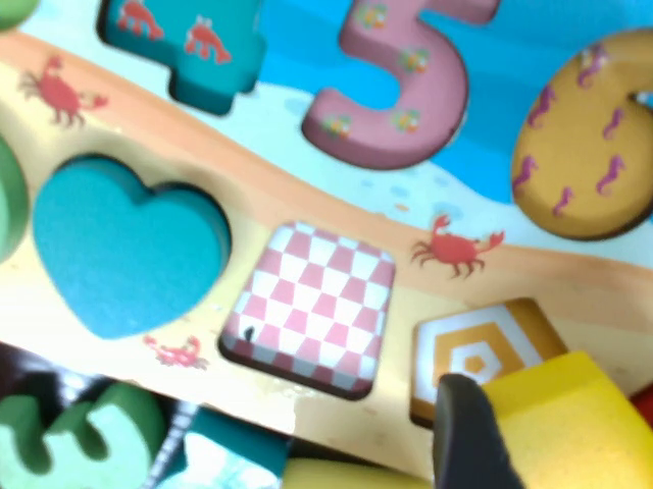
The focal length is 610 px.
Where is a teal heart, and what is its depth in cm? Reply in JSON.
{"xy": [123, 246], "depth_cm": 10.0}
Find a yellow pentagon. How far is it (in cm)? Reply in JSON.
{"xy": [556, 418], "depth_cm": 9.6}
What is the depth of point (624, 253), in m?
0.104
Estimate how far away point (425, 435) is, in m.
0.123
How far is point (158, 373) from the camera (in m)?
0.119
